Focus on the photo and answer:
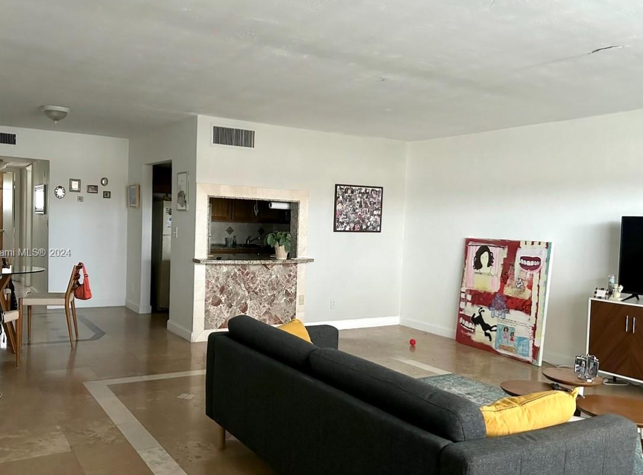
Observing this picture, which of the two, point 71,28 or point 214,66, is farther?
point 214,66

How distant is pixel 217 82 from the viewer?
16.4 feet

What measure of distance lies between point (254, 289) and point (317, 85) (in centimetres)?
288

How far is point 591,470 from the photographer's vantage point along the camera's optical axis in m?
2.11

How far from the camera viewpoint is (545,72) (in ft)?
14.2

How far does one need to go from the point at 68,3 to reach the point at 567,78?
11.5ft

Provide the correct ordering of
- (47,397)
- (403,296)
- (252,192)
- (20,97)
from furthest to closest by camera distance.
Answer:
(403,296), (252,192), (20,97), (47,397)

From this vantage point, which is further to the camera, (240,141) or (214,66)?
(240,141)

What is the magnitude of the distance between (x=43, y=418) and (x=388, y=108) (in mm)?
4073

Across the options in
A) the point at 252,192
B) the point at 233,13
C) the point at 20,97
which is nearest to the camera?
the point at 233,13

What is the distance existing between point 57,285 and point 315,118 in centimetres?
466

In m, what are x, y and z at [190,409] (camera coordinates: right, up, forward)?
(-0.97, -1.26, 4.25)

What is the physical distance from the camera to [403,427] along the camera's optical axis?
82.9 inches

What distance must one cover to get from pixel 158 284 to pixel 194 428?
470cm

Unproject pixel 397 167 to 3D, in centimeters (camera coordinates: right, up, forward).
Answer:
(105, 96, 815)

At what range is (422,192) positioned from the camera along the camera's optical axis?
26.2 feet

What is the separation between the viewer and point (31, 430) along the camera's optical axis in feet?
12.1

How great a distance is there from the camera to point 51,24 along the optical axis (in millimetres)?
3557

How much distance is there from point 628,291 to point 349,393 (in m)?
4.03

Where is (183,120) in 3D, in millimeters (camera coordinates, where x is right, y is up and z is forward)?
(-1623, 1373, 6861)

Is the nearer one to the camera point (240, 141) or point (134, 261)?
point (240, 141)

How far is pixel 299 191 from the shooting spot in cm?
728

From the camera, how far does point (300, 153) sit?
7293 millimetres
